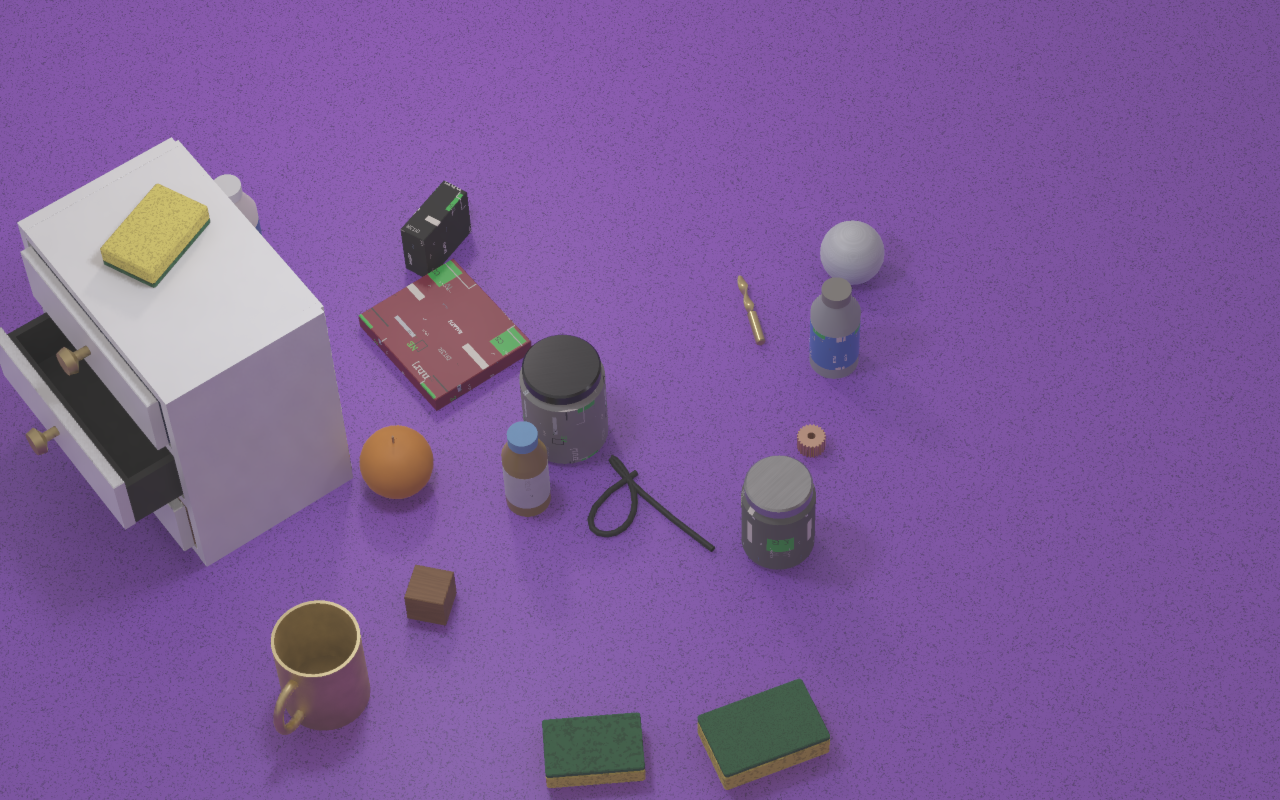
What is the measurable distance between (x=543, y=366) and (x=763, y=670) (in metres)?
0.370

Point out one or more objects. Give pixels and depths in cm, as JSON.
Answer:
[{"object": "gear", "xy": [811, 441], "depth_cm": 320.8}, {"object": "cube", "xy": [430, 595], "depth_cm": 308.9}]

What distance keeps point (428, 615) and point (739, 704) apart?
32.1 centimetres

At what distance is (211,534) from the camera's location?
3129 mm

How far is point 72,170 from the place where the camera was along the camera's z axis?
346.5 centimetres

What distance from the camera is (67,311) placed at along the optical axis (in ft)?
9.943

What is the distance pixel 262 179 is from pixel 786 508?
75.5 cm

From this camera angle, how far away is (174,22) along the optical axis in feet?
11.771

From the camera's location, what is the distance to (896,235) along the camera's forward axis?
11.097 feet

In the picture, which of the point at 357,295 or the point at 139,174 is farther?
the point at 357,295

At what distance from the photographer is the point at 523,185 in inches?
135.28

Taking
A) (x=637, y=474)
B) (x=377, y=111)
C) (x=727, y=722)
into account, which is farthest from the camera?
(x=377, y=111)

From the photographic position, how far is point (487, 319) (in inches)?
130.18

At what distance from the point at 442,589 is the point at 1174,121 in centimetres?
98.1

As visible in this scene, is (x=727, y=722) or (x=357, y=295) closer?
(x=727, y=722)

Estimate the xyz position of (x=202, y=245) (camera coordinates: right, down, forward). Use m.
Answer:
(-0.416, -0.147, 3.048)

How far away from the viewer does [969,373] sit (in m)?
3.275

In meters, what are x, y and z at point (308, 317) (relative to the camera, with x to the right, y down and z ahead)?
(-0.310, -0.077, 2.993)
